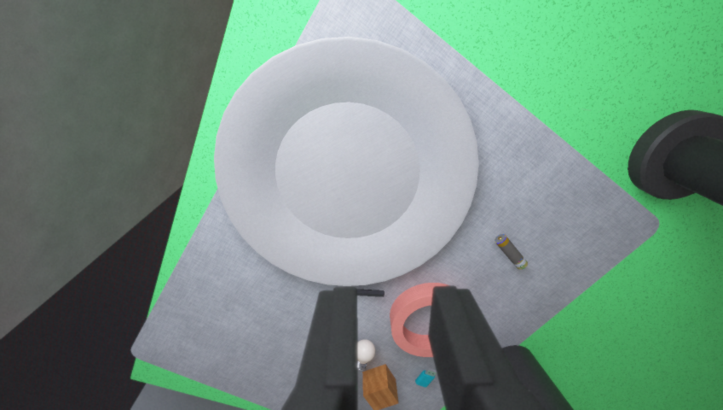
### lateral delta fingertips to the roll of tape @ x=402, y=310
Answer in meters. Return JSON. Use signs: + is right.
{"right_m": 0.042}

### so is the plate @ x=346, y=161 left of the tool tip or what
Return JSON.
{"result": true}

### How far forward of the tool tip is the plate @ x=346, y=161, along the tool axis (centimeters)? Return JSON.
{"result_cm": 25.0}

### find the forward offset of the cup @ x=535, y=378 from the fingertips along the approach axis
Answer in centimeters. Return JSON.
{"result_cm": 20.4}

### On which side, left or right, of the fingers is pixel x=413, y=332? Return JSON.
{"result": "right"}

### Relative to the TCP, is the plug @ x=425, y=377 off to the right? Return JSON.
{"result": true}

